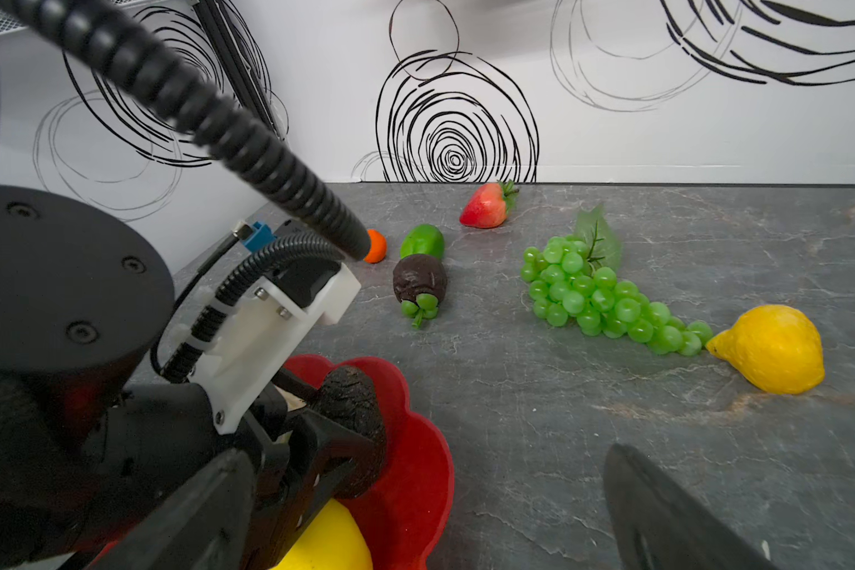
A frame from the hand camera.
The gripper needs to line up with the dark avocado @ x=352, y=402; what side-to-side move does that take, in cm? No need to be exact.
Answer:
5 centimetres to the left.
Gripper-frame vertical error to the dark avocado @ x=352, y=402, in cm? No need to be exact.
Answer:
11 centimetres down.
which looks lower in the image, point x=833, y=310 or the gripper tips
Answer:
The gripper tips.
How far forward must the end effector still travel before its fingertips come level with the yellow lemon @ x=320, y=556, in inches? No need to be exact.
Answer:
2 inches.
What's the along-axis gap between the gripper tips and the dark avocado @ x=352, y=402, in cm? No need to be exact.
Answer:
12 centimetres.
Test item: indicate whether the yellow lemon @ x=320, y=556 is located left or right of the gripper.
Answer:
Left.
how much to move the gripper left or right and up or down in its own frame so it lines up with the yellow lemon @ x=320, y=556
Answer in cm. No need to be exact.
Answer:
6 centimetres to the left; 15 centimetres down.
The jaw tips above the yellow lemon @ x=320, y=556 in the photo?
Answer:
Yes.
